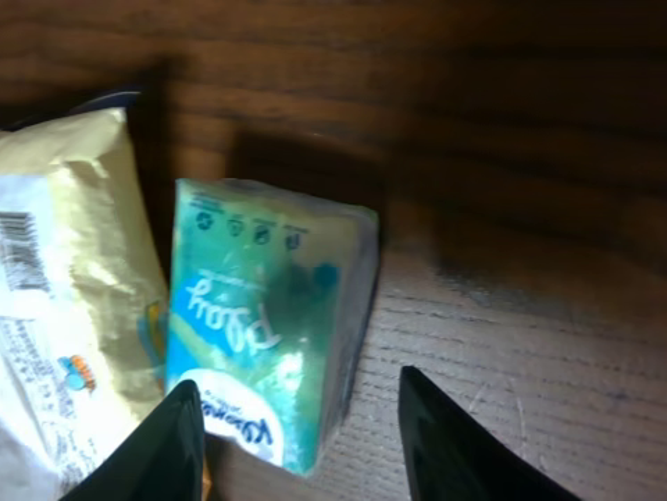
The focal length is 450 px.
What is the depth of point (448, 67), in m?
0.111
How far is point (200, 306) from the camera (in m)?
0.120
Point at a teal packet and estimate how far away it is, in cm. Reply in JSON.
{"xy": [274, 256], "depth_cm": 10.9}
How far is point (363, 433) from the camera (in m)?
0.142
